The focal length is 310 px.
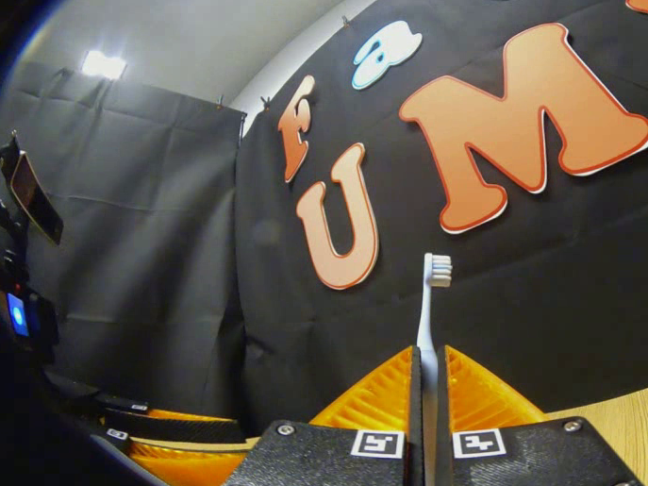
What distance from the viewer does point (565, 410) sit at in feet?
0.89

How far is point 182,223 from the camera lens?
990mm

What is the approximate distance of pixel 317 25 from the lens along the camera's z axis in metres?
1.31

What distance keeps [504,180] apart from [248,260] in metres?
0.84

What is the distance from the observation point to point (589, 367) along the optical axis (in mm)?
254

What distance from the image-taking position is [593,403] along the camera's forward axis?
238mm

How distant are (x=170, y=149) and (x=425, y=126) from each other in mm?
969

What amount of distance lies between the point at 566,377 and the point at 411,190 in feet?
1.43

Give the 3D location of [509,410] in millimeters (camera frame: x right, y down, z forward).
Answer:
(54, 66, 72)

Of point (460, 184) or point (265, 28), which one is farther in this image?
point (265, 28)

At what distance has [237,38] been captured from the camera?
146.2 centimetres

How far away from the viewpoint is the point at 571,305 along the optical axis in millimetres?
288

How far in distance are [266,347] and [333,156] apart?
2.124 feet

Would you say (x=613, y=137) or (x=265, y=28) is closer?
(x=613, y=137)

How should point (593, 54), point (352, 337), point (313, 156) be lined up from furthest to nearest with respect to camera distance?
point (313, 156), point (352, 337), point (593, 54)

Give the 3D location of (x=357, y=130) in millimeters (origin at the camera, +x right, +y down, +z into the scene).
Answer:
(63, -288, 648)

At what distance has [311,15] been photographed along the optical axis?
132.2 cm

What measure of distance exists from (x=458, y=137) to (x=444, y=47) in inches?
9.64

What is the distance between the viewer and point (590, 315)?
0.26 metres

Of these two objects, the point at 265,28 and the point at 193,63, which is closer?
the point at 265,28

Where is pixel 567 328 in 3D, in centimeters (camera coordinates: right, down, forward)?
(30.5, 14.2, 29.0)

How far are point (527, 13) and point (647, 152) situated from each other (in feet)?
1.20

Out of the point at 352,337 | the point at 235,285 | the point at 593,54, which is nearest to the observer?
the point at 593,54
